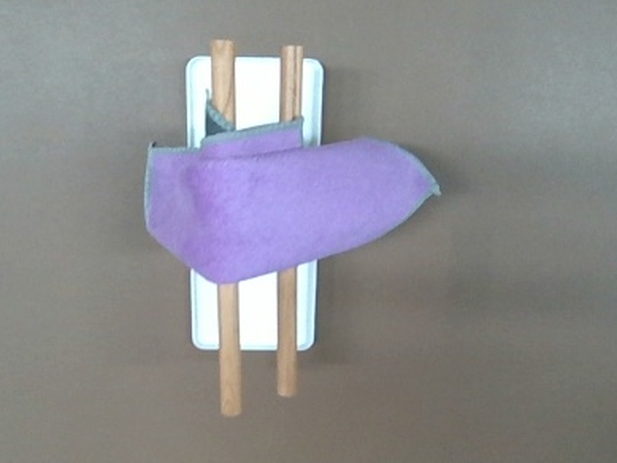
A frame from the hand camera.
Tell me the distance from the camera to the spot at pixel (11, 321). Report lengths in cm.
52.2 cm.
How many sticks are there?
There are two sticks.
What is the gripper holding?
No gripper is visible in the photo, and nothing is seen being held.
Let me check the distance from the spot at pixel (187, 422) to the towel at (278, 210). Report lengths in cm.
26.9 cm.
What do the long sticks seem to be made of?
Light brown wood
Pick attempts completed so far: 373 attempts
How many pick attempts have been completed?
So far, 373 attempts have been completed.
